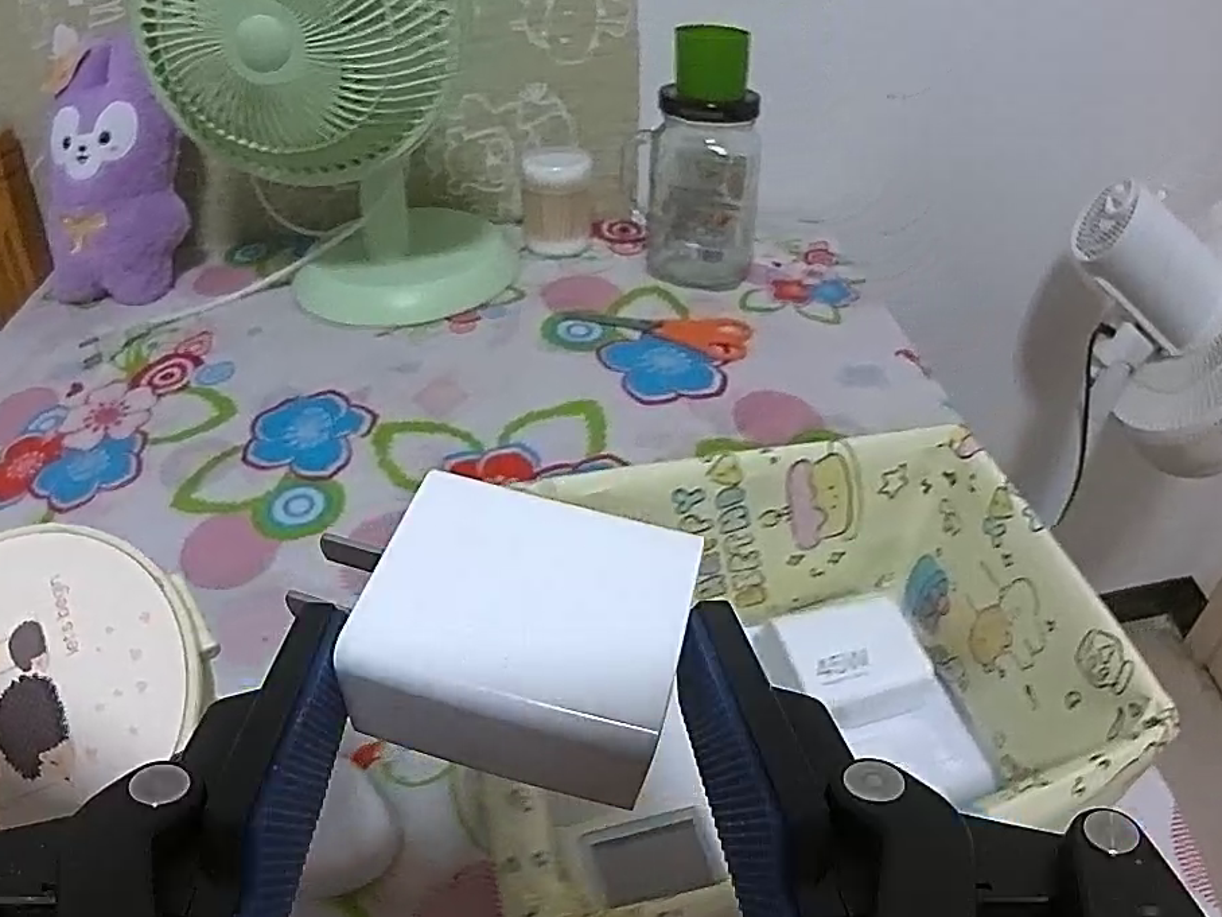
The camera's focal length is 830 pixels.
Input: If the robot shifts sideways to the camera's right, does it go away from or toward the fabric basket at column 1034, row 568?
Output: Toward
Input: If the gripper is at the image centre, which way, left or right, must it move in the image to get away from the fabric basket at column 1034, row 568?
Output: Left
